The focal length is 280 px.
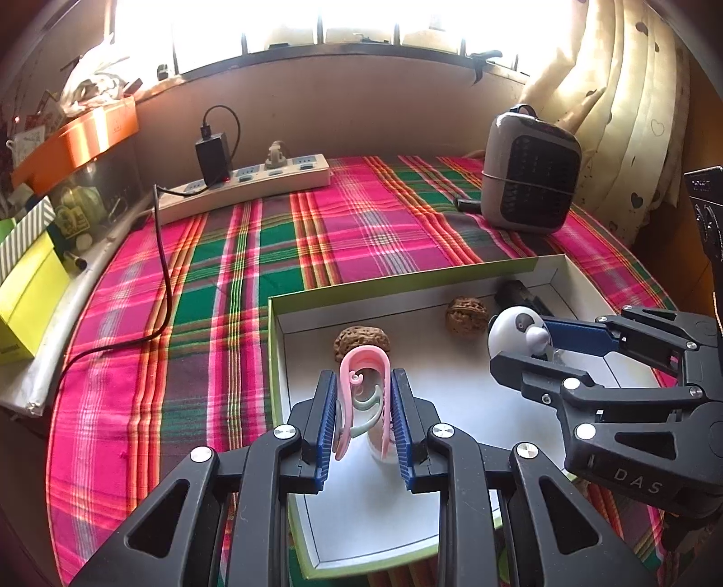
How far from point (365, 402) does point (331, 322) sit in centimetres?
7.9

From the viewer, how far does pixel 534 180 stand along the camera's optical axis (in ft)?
0.737

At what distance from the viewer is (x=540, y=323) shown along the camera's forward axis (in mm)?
133

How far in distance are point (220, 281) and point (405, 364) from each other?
6.63 inches

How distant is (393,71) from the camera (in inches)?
14.59

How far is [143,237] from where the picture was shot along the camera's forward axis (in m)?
0.285

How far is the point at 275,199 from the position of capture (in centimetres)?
31.9

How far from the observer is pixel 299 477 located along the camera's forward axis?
0.215 ft

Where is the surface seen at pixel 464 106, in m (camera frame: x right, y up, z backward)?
(0.208, 0.404, -0.425)

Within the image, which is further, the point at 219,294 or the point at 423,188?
the point at 423,188

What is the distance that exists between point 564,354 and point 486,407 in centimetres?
8.4

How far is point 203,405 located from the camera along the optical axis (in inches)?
5.73

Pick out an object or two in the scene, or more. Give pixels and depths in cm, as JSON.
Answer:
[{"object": "plaid worktop", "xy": [353, 235], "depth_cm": 25.8}, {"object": "pink clip", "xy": [365, 393], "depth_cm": 11.6}]

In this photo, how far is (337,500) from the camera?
0.112 meters

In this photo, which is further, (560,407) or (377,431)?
(377,431)

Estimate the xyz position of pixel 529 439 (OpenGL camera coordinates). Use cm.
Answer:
(9.9, -7.8, -12.9)

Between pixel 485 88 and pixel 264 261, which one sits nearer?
pixel 264 261

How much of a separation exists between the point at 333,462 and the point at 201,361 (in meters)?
0.112
